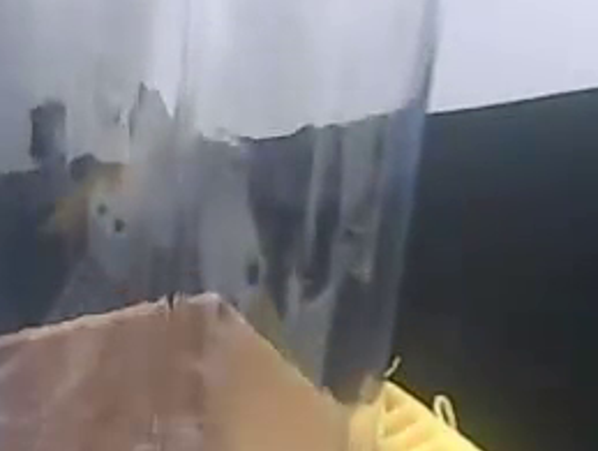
### depth check: pixel (204, 156) vs pixel (557, 329), which is farther
Answer in a sentence.
Pixel (557, 329) is the more distant one.

### Compute the depth of pixel (8, 72) in camera coordinates. Answer in inches. Tell me briefly.
Approximately 3.5 inches.

### Find the distance between pixel (33, 299) and the camera. Answer in inches. Tell me briefly.
Looks like 3.7 inches.

### Find the depth of pixel (488, 197). Answer in inches. Answer in a sentence.
The depth is 22.8 inches.

### Camera distance of pixel (571, 24), in inches? Tell me briefly.
38.0 inches or so.

### So how far away from us is pixel (121, 285) in this picture, in inches? Answer in a sentence.
Its depth is about 3.6 inches.

